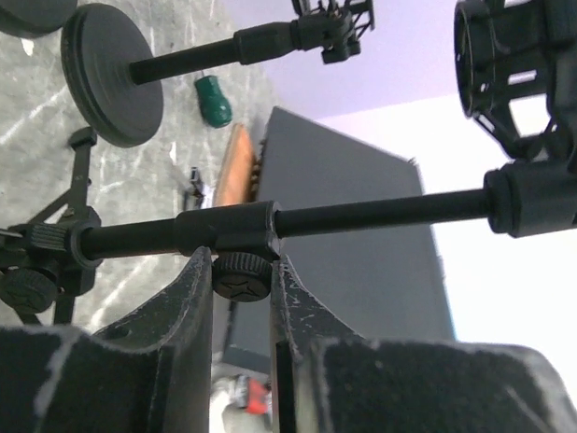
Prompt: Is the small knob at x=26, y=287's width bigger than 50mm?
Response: no

